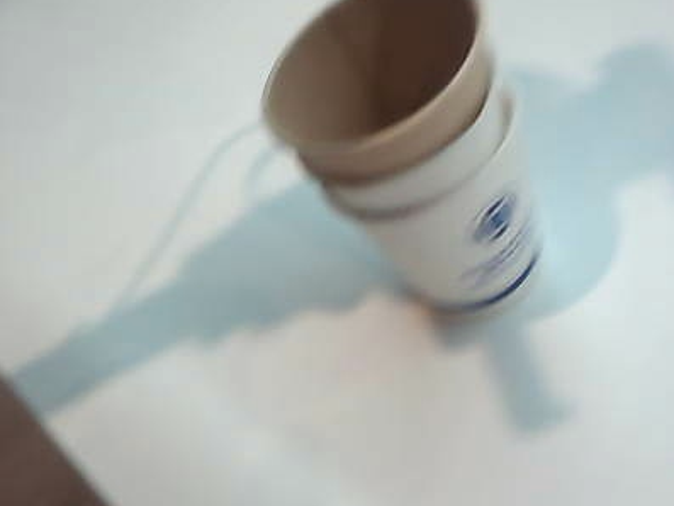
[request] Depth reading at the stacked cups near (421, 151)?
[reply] It's 0.239 m away.
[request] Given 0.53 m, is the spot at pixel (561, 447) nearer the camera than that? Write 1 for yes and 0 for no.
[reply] 1
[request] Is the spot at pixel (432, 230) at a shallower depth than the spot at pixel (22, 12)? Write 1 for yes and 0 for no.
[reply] 1
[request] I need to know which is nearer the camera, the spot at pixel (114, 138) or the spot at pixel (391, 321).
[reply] The spot at pixel (391, 321), I think.
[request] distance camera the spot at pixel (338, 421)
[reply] I'd estimate 0.328 m.
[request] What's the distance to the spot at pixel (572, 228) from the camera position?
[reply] Maybe 0.332 m.
